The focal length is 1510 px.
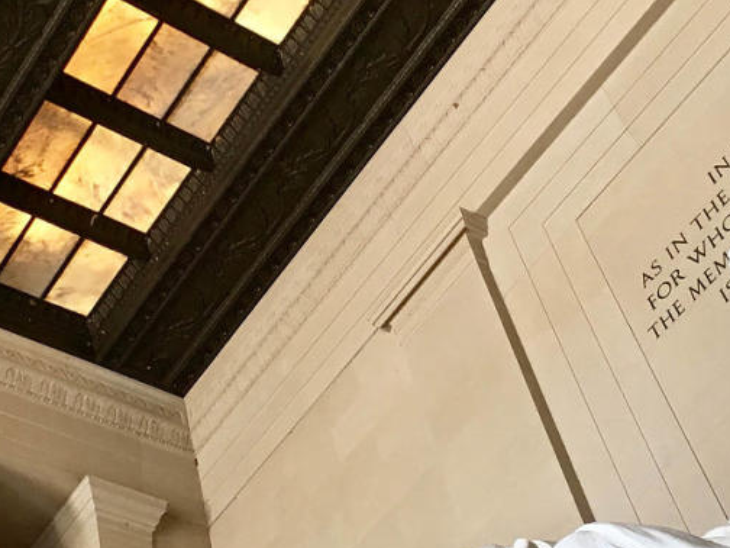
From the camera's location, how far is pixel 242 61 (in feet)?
29.4

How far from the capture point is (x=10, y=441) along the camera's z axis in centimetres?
905

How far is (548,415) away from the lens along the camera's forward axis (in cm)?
730

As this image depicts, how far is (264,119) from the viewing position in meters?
9.18

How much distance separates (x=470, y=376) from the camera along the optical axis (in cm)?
788

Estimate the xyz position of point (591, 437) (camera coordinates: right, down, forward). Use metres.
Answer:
(1.05, 0.75, 6.97)

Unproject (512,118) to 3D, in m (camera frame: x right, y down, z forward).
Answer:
(0.80, -0.85, 8.36)

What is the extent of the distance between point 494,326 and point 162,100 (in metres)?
2.64

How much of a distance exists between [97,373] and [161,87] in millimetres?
2024

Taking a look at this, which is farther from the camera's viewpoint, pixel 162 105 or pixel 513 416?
pixel 162 105

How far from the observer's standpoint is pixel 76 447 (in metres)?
9.36

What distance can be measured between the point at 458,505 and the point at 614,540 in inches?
149

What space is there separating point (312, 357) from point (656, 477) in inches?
127

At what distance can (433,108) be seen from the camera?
9.00 m

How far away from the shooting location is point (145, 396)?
10034 millimetres

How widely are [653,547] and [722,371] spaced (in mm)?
2837

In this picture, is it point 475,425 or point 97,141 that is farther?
point 97,141

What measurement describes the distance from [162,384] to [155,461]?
678 millimetres

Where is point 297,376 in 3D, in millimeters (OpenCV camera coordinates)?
(-420, 636, 9337)

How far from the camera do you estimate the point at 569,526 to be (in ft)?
22.1
